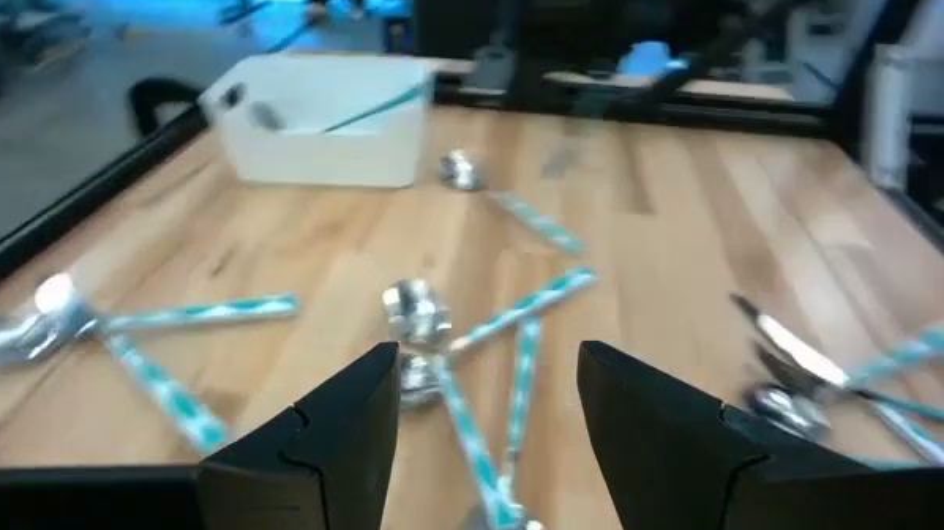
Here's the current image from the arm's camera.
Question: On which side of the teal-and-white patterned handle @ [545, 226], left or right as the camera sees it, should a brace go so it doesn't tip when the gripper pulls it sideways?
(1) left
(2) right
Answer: (1) left

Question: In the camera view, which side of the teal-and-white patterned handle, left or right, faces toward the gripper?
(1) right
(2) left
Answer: (2) left

